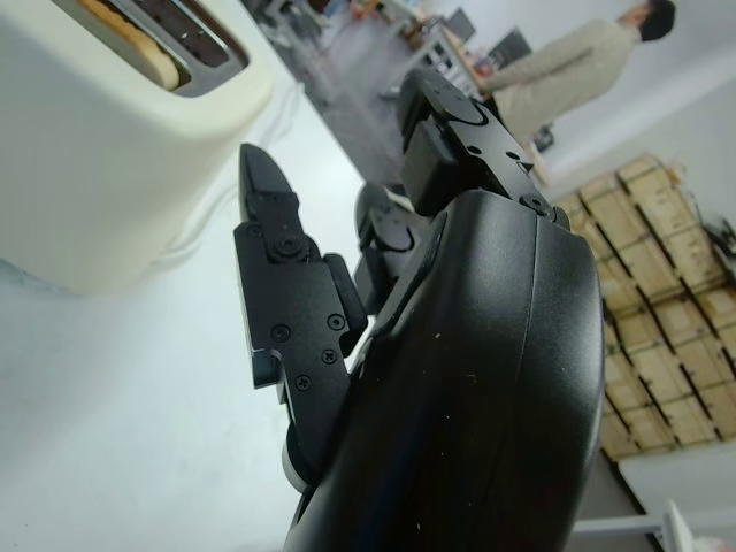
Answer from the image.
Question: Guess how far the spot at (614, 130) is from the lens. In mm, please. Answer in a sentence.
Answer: In camera coordinates, the spot at (614, 130) has a depth of 2363 millimetres.

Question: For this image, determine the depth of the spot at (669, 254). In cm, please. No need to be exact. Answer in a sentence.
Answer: Along the camera's viewing axis, the spot at (669, 254) is 197 centimetres out.

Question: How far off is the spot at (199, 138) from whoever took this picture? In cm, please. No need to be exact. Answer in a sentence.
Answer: The spot at (199, 138) is at a depth of 14 centimetres.

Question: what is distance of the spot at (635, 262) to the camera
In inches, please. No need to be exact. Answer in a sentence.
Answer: The camera is separated from the spot at (635, 262) by 81 inches.

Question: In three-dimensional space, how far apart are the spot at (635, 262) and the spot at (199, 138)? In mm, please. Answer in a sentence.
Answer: Measured in 3D, the distance from the spot at (635, 262) to the spot at (199, 138) is 2590 millimetres.

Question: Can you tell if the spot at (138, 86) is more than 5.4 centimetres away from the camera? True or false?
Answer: true

